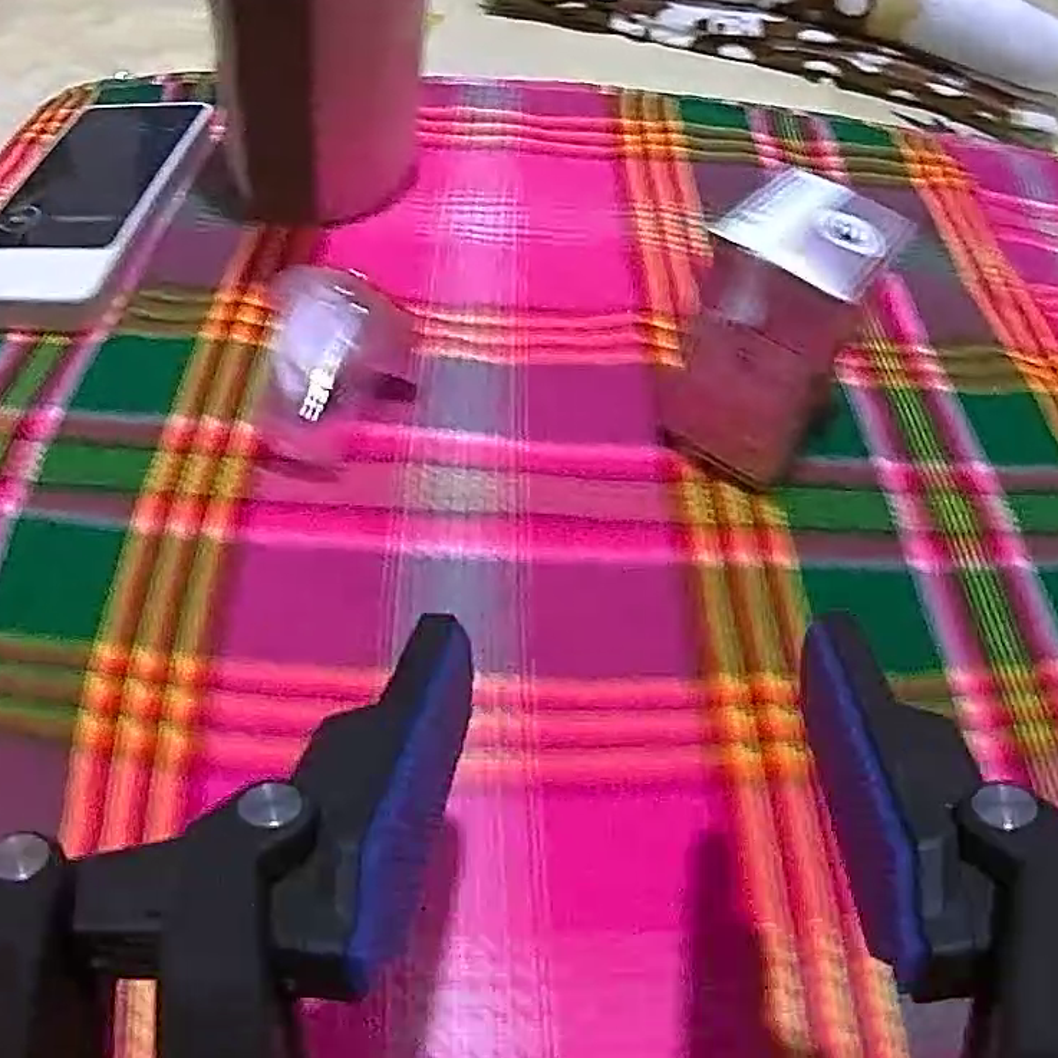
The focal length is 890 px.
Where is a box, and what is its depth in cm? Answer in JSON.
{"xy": [800, 251], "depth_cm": 20.4}
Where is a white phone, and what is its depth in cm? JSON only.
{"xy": [50, 257], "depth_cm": 25.3}
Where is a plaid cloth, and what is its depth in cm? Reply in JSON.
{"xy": [26, 582], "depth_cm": 18.2}
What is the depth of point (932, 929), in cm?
6.5
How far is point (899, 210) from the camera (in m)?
0.372
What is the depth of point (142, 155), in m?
0.304
